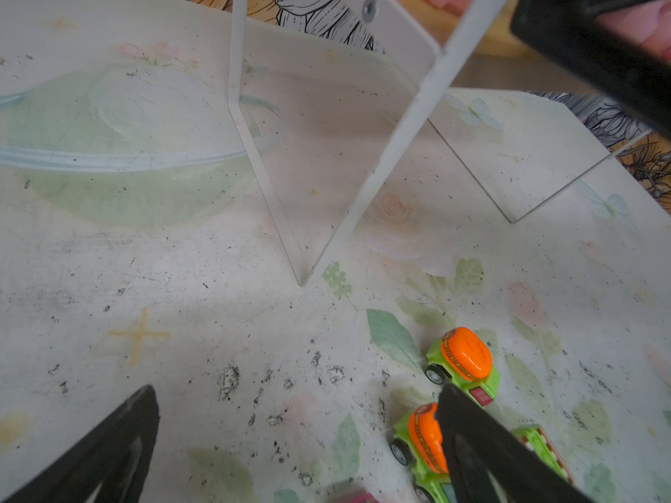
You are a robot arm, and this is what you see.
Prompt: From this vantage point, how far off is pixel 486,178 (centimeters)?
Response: 40.0cm.

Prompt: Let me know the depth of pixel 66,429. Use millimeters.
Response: 126mm.

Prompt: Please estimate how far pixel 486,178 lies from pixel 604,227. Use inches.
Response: 7.6in.

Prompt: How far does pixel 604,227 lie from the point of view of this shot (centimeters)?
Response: 45.1cm.

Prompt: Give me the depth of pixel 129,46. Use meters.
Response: 0.270m.

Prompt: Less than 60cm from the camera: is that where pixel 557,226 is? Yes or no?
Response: Yes.

